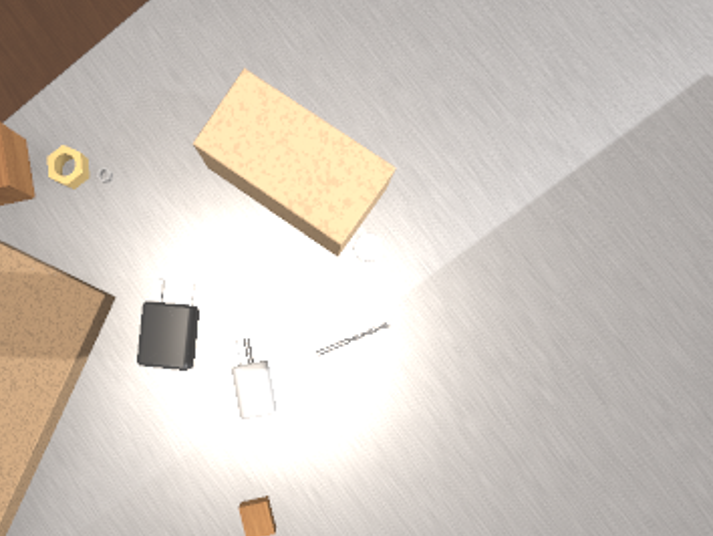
Judging by eye, the nut at (61, 160) is 0.39 m from the camera.
Measured point to point, the block at (256, 518) and the nut at (61, 160) are 0.29 m apart.
The distance between the lens and the spot at (31, 117) is 0.40 m.
